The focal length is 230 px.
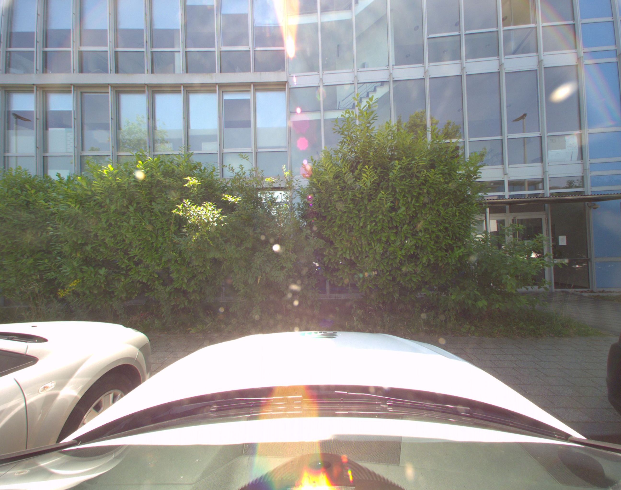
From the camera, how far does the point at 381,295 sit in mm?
4352

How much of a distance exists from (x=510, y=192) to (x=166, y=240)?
9.87m

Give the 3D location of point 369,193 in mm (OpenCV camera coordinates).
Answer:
(910, -825, 3847)

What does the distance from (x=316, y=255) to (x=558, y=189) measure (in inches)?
340

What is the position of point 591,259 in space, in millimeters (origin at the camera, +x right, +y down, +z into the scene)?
(8872, 504, 7444)

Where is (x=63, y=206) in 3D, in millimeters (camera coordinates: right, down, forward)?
(-4319, -628, 4000)

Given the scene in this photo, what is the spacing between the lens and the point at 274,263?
3774 mm

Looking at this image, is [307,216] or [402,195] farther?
[307,216]

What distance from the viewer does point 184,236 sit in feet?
13.1

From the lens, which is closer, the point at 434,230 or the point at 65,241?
the point at 434,230

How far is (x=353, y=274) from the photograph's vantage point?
416 cm

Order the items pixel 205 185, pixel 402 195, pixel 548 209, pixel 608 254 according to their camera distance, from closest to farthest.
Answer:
pixel 402 195, pixel 205 185, pixel 608 254, pixel 548 209

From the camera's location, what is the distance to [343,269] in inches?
162

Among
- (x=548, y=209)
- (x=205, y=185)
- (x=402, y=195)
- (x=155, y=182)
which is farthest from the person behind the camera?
(x=548, y=209)

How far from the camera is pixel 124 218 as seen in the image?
3906mm

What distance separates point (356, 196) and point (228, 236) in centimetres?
211

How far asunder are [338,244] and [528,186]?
9.45 metres

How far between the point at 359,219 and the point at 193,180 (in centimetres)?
273

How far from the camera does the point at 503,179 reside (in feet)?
25.3

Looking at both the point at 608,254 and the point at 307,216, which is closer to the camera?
the point at 307,216

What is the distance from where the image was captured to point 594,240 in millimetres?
7501

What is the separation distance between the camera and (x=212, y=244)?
3.47m

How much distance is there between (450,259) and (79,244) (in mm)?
6314
